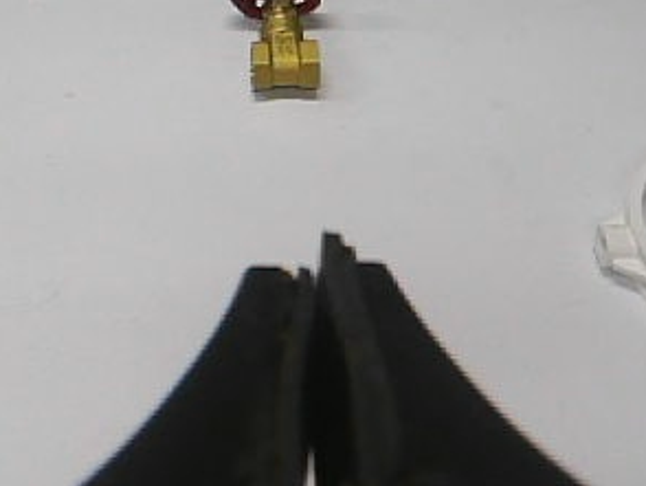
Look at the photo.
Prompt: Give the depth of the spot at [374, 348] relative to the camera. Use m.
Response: Approximately 0.10 m.

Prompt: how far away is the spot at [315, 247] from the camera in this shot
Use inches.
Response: Approximately 18 in.

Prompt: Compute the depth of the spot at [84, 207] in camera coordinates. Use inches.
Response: Approximately 19 in.

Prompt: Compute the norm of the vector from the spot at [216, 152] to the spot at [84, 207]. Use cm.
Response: Approximately 7 cm.

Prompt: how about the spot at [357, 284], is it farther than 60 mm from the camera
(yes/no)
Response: Yes.

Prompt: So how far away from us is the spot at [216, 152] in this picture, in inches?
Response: Approximately 20 in.

